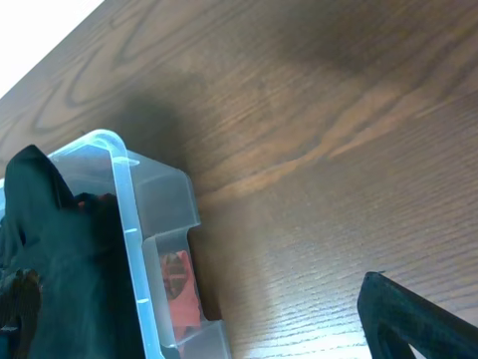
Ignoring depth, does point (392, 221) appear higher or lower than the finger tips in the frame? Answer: In the frame, point (392, 221) appears higher than the finger tips.
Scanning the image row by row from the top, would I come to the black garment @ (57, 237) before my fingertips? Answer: Yep.
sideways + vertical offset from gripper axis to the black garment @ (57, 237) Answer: Shift 4.3 inches to the left and 2.9 inches down.
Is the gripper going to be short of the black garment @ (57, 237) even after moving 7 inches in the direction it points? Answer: nope
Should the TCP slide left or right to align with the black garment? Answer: It's left for the black garment.
